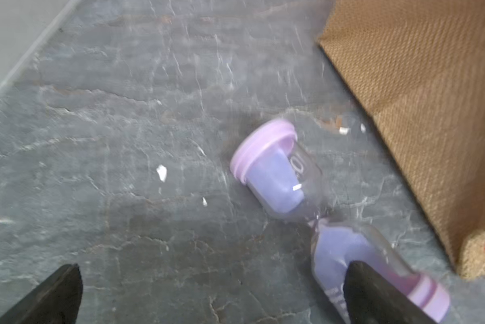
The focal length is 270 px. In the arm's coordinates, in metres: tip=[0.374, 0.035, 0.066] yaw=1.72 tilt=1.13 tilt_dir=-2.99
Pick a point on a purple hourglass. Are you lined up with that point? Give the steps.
Purple hourglass: at (280, 181)
Spot straight below the gripper: (215, 306)
Offset right in the picture ≈ 0.036 m
Offset up in the picture ≈ 0.049 m
Picture right, in the arm's axes = (cos(yaw), sin(yaw)) = (cos(1.72), sin(1.72)) = (-0.149, 0.989)
Picture up, in the arm's axes = (-sin(yaw), cos(yaw)) = (-0.989, -0.149)
Move = offset right × picture right + offset up × picture up = 0.036 × (-0.149, 0.989) + 0.049 × (-0.989, -0.149) = (-0.054, 0.028) m
Target = tip + move = (0.374, 0.035) + (-0.054, 0.028) = (0.320, 0.063) m
Length of the move = √((-0.054)² + 0.028²) = 0.061 m
Lined up (within 0.02 m)? 0.061 ≥ 0.02, so no
